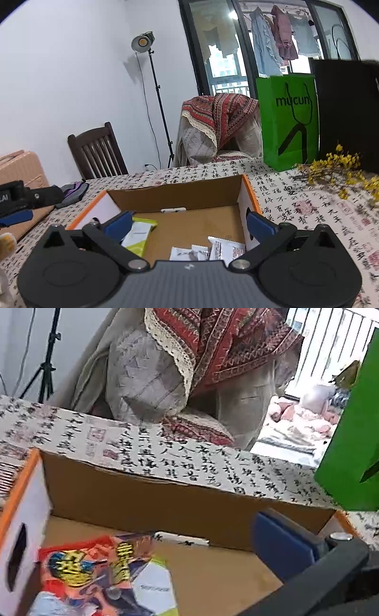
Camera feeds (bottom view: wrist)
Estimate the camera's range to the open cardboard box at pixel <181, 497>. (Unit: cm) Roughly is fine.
It's roughly 40 centimeters from the lens.
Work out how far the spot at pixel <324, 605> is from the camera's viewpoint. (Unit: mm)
Approximately 78 millimeters.
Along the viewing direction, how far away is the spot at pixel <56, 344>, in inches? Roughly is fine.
Around 64 inches.
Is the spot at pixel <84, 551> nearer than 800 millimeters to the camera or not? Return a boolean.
true
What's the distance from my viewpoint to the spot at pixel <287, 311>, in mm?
Roughly 1934 millimeters from the viewpoint.
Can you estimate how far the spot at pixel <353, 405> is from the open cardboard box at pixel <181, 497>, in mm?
They're about 358 millimeters apart.
